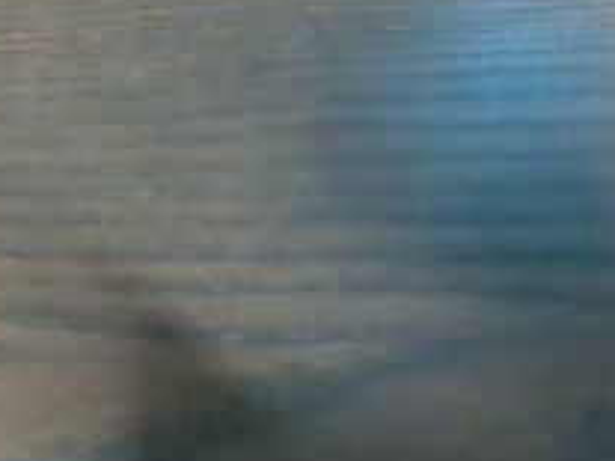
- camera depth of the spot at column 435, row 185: 20.2 cm
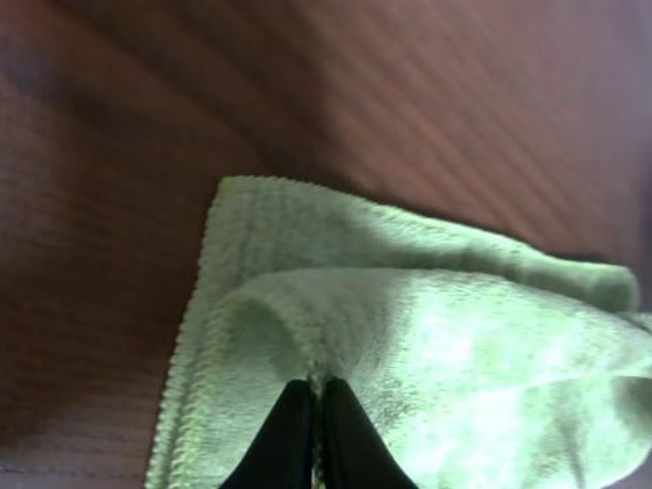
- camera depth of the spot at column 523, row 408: 21.8 cm
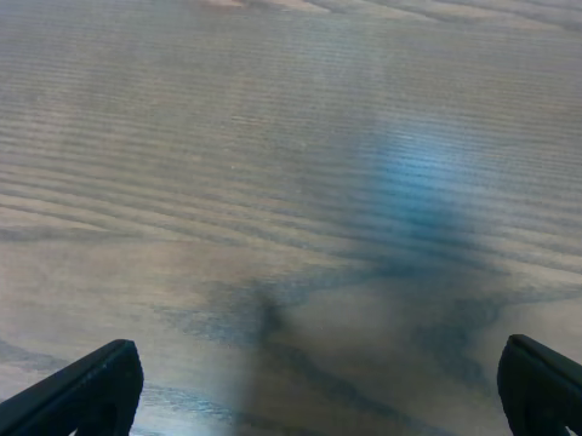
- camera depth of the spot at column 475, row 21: 26.1 cm
